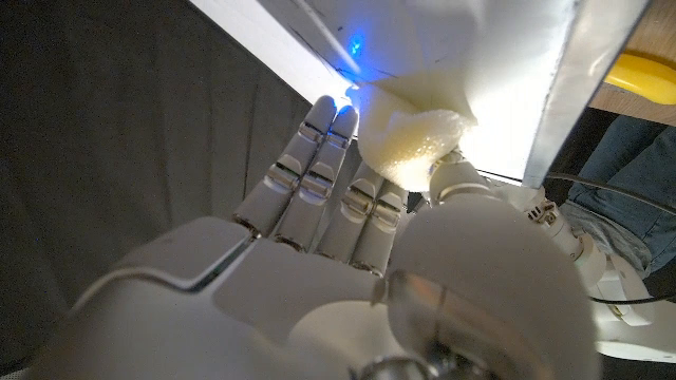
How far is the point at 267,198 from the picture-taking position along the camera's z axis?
9.5 centimetres

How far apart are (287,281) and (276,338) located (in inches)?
0.52

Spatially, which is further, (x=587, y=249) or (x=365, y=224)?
(x=587, y=249)

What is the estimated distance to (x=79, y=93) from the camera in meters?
0.38

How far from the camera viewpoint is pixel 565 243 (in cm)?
26.2

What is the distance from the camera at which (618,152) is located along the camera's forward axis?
3.565 feet

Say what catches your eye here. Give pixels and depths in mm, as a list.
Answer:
- cloth [415,141]: 100 mm

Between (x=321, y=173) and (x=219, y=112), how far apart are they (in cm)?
50.9

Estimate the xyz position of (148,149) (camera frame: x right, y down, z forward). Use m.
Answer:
(-0.387, -0.091, 0.469)

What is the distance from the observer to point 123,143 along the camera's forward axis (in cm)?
44.0

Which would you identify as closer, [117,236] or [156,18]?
[156,18]

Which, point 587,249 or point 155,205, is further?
point 155,205

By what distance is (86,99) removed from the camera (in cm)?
38.5

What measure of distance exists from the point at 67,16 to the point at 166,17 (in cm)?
12.1

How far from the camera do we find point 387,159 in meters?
0.11

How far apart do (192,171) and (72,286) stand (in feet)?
1.09

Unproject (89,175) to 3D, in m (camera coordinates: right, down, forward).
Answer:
(-0.466, -0.039, 0.433)

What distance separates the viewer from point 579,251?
0.26m
